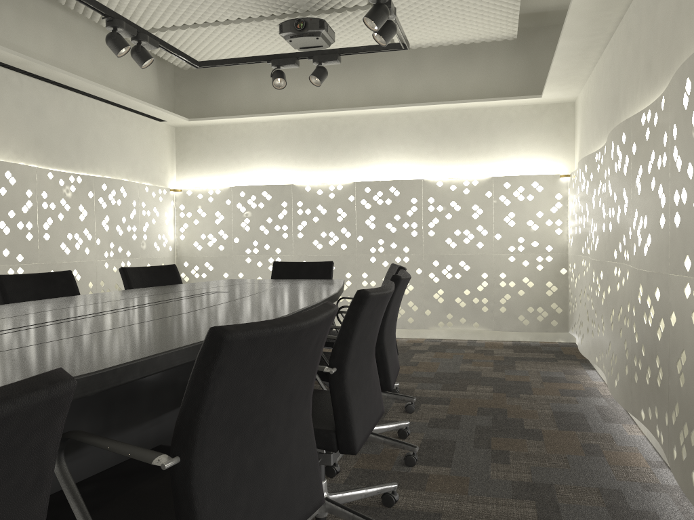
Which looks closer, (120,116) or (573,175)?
(573,175)

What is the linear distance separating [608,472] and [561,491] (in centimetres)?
29

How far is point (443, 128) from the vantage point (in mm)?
5282

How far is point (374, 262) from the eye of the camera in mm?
5342

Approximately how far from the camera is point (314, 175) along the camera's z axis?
5.58 meters

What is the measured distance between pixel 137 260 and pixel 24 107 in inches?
62.7

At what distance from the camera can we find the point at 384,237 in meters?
5.31

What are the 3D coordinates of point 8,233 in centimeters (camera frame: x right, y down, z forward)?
(-215, -17, 382)

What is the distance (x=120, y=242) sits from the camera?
496cm

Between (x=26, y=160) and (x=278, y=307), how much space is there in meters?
2.85

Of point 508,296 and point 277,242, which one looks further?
point 277,242

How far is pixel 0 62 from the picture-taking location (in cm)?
375

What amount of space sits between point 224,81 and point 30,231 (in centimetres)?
251

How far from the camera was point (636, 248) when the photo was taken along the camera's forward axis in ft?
8.07

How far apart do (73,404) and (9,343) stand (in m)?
0.20

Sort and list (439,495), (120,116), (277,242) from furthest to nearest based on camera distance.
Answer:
(277,242)
(120,116)
(439,495)

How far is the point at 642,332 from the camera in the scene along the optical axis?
2.40 meters

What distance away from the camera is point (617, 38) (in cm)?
325

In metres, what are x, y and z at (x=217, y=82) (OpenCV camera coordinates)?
(-1.25, -1.71, 5.79)

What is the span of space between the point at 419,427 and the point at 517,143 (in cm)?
312

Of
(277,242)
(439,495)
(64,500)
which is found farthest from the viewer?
(277,242)

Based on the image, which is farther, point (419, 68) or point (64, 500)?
point (419, 68)

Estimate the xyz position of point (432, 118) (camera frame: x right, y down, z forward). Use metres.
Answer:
(0.75, -1.25, 5.30)
